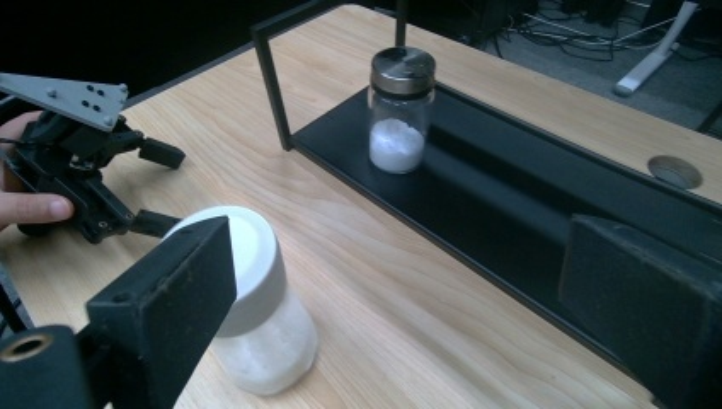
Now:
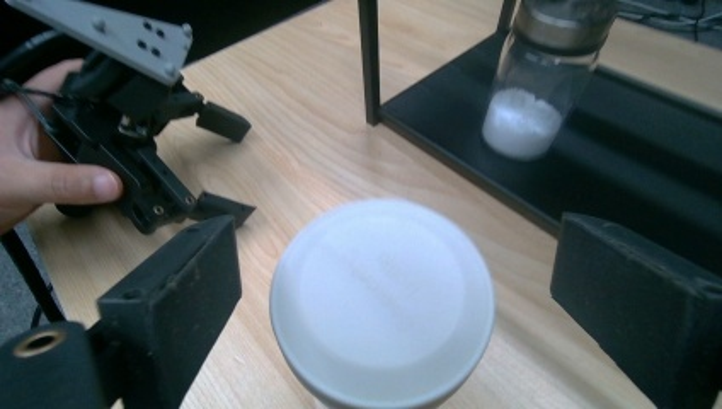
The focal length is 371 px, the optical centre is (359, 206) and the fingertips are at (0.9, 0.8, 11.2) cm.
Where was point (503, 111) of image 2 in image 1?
[380, 137]
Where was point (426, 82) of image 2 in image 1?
[330, 114]
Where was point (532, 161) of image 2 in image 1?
[407, 173]
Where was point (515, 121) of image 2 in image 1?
[387, 145]
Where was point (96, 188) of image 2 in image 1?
[52, 210]
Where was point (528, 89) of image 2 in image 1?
[401, 119]
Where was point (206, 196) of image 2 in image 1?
[144, 213]
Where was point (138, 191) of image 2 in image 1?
[86, 211]
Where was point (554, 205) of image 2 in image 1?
[417, 208]
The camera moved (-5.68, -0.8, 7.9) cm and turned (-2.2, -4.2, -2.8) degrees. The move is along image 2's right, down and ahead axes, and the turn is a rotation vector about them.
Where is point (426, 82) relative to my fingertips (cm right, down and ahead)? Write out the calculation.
Same point in image 1: (330, 114)
Lens distortion: small
Without the rotation = (330, 114) rotated by (2.2, 4.2, 2.8) degrees = (362, 98)
Parallax in x = 362 − 426 = -64 px
Pixels from centre = 362 − 359 = 3 px
Depth = (focal length × move right − pixels from centre × move ahead) ÷ parallax = (371 × (-5.68) − 3 × 7.9) ÷ (-64) = (-2107.28 − 23.7) ÷ (-64) = -2130.98 ÷ (-64) = 33.3 cm
Right of the camera = (x − centre x) × depth ÷ focal length = (426 − 359) × 33.3 ÷ 371 = 6.0 cm
Down from the camera = (y − centre y) × depth ÷ focal length = (82 − 206) × 33.3 ÷ 371 = -11.1 cm
From the fingertips = (right, down, depth) − fingertips = (6.0, -11.1, 33.3) − (0.9, 0.8, 11.2) = (5.1, -11.9, 22.1) cm
Would the fingertips close on that exact spot? no
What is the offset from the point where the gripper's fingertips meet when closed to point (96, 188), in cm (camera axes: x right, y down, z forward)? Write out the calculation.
Same point in image 1: (52, 210)
Lens distortion: small
Without the rotation = (52, 210) rotated by (2.2, 4.2, 2.8) degrees = (95, 182)
Parallax in y = 182 − 188 = -6 px, too small to triangulate
Depth by eye ≈ 19.3 cm
Right of the camera ≈ -13.9 cm
Down from the camera ≈ -1.0 cm
From the fingertips = (right, down, depth) − fingertips = (-13.9, -1.0, 19.3) − (0.9, 0.8, 11.2) = (-14.8, -1.8, 8.1) cm
Would the fingertips close on that exact spot? no
